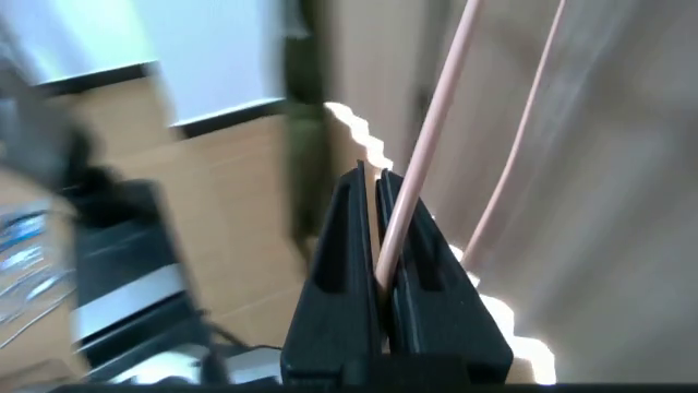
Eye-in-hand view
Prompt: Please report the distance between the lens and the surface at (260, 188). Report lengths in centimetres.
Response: 158.4 cm

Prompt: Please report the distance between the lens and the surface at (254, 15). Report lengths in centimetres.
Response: 162.3 cm

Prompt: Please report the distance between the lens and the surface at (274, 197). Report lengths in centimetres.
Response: 154.4 cm

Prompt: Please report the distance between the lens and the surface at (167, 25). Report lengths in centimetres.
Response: 148.5 cm

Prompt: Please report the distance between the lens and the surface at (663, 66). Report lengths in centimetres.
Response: 53.8 cm

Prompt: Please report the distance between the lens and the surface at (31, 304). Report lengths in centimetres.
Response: 122.3 cm

